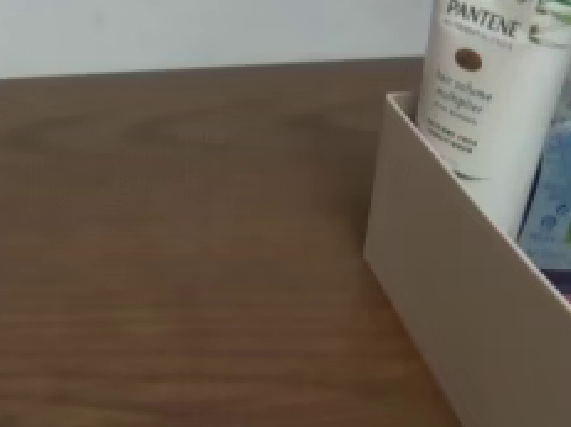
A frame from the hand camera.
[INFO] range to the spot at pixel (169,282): 39.7 cm.
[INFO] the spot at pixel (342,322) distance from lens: 38.2 cm.
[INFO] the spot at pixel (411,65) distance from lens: 65.1 cm.
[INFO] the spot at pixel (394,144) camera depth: 36.7 cm.
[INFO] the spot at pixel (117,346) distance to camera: 35.4 cm.
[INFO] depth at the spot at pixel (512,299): 28.1 cm.
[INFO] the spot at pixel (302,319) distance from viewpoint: 38.2 cm.
